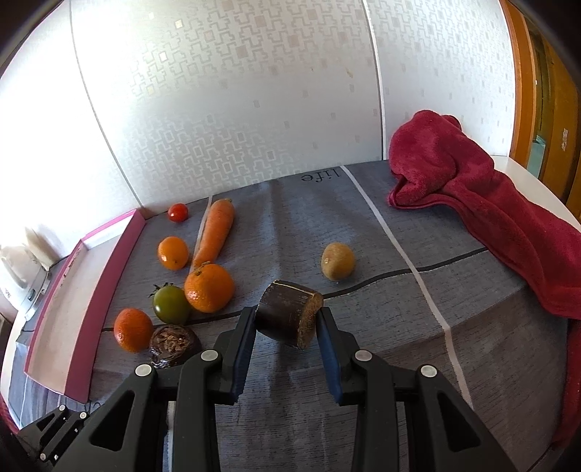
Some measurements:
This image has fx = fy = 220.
xyz of the dark brown cylindrical stub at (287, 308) relative to the camera, in cm, axes x right, y down, z forward.
(0.1, 2.7, 10.9)
With axes x right, y down, z forward, give the vector in cm that goes from the camera to the carrot.
(-6.8, -4.0, 22.6)
